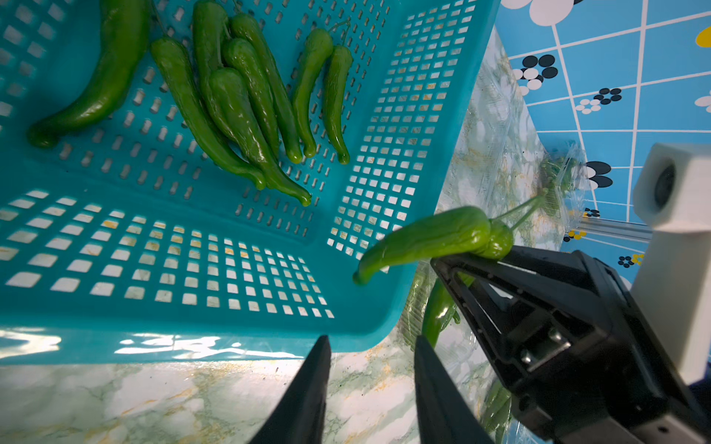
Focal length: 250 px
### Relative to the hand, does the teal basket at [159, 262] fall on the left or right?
left

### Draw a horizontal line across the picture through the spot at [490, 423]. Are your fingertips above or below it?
above

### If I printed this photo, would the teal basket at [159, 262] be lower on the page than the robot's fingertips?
no

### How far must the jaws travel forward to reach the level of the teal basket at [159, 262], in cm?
5.3 centimeters

